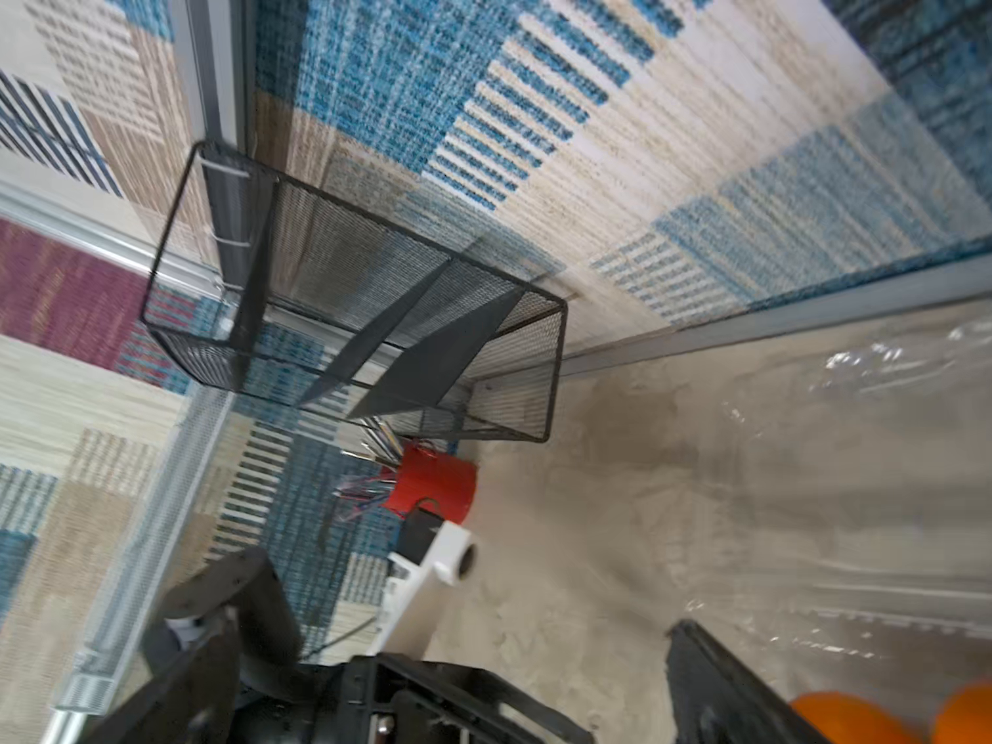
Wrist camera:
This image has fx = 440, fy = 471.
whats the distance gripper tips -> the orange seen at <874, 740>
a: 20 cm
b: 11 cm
a
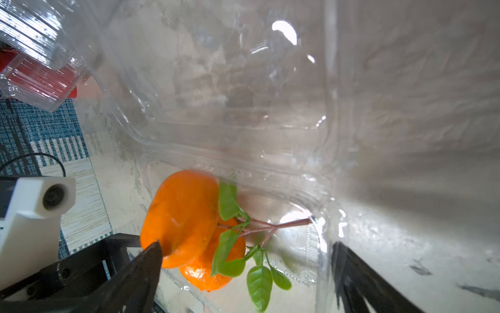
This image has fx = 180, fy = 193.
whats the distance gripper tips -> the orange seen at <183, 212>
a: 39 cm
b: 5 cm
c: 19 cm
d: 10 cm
b
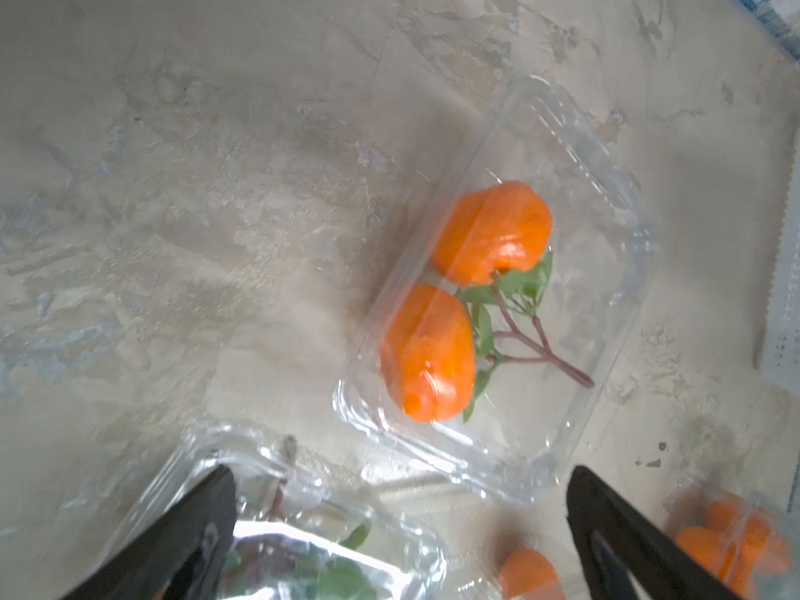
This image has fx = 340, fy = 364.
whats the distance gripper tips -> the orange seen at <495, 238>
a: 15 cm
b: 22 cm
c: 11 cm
c
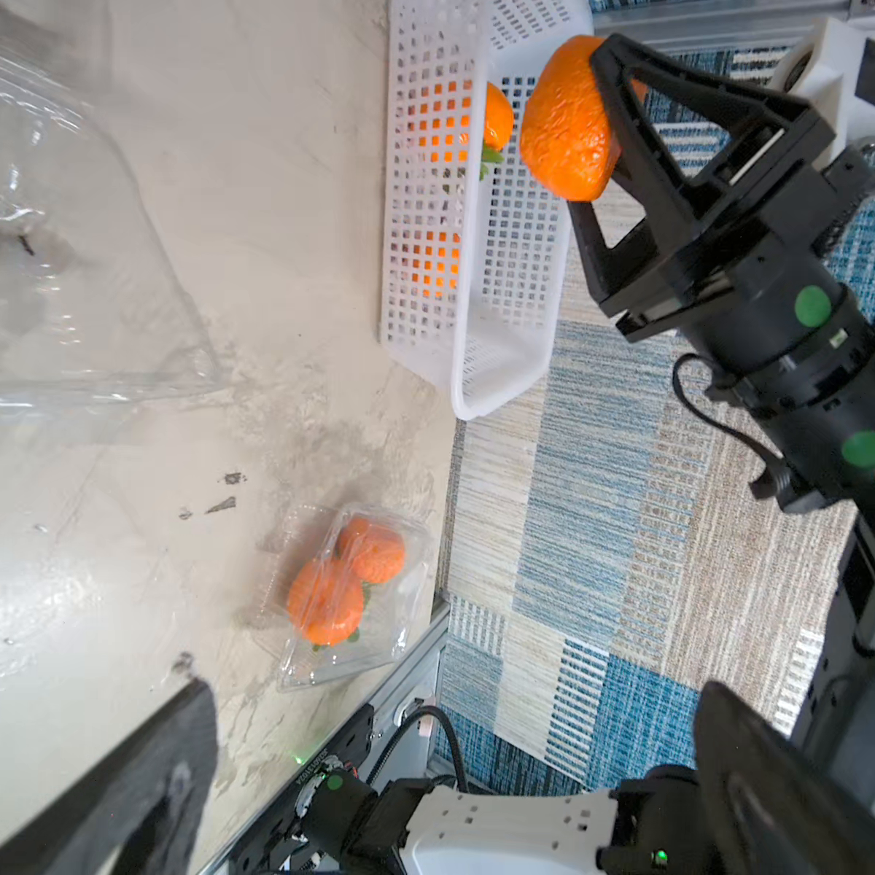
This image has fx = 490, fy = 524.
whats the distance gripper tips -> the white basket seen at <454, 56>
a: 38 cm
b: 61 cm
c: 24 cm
a
